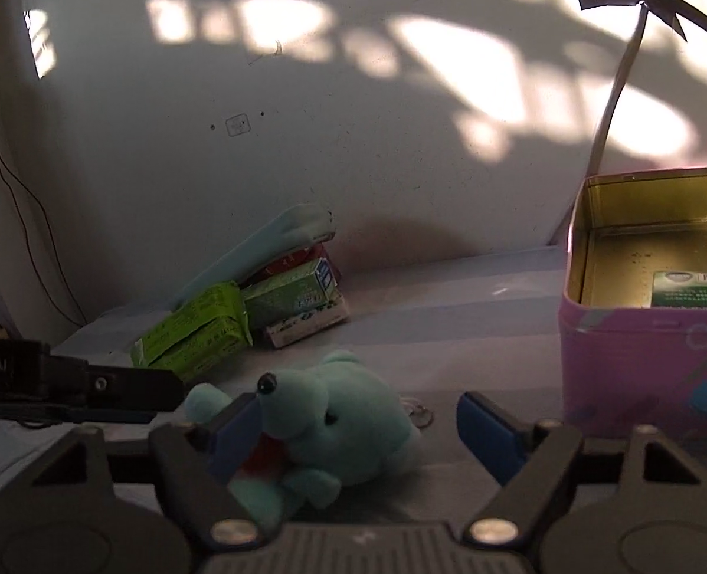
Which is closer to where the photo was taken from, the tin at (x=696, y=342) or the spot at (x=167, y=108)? the tin at (x=696, y=342)
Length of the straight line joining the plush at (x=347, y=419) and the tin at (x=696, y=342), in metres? 0.153 m
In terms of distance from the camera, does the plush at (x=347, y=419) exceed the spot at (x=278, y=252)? no
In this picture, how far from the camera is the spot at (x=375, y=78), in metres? 0.429 m
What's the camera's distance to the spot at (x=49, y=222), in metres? 0.717 m
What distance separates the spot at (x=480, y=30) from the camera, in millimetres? 371 mm
